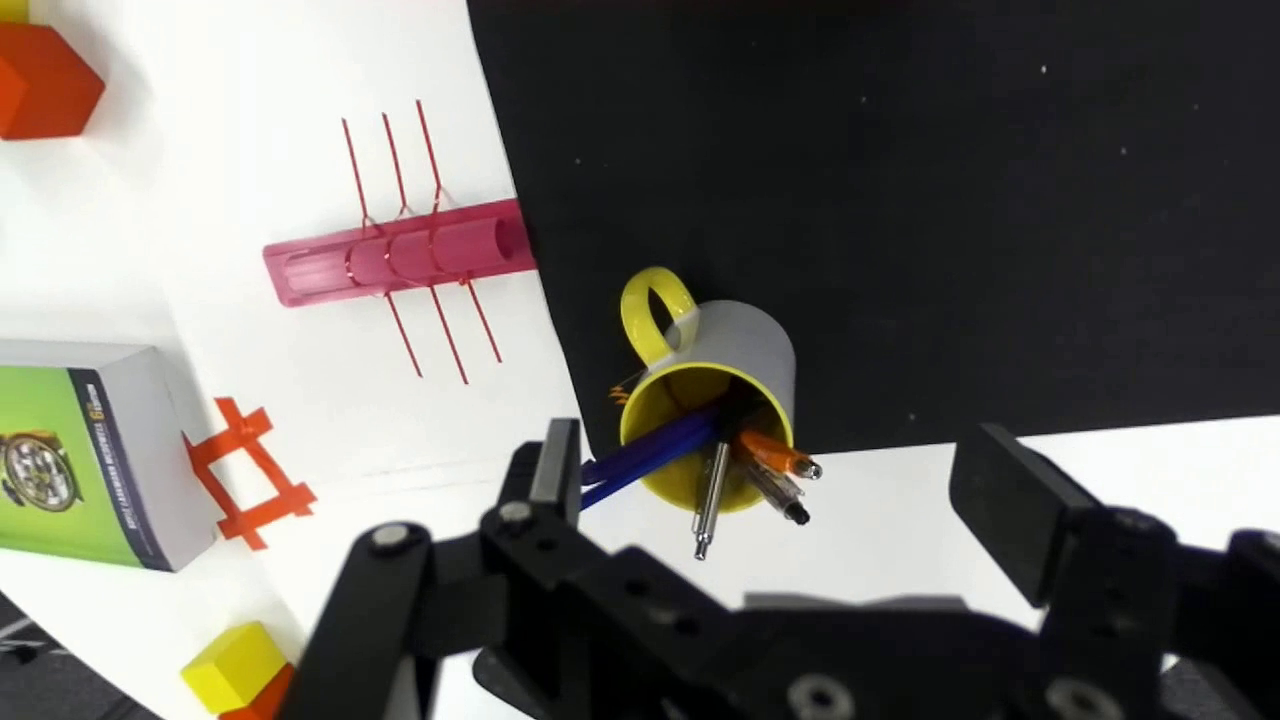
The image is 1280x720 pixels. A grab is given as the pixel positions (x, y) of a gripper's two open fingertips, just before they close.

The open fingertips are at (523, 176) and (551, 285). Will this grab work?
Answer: No

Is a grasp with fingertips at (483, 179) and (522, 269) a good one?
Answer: No

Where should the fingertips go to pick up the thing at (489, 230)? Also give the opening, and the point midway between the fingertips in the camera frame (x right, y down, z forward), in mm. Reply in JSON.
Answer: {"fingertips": [[375, 216], [401, 305]], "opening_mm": 58, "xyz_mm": [-153, -62, 436]}

